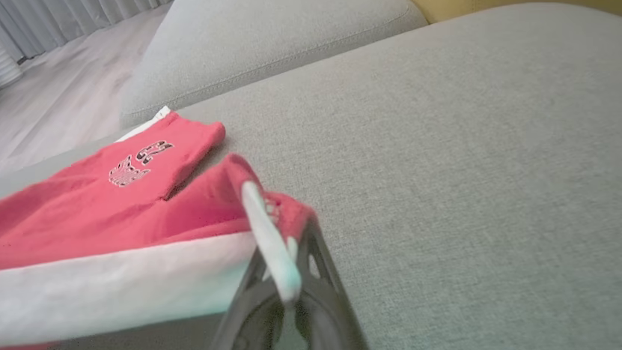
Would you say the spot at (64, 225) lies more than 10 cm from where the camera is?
yep

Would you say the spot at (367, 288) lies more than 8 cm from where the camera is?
yep

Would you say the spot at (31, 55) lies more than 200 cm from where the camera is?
yep

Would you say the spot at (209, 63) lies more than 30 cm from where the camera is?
yep

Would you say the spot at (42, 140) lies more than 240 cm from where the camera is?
nope

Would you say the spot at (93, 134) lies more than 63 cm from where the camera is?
yep

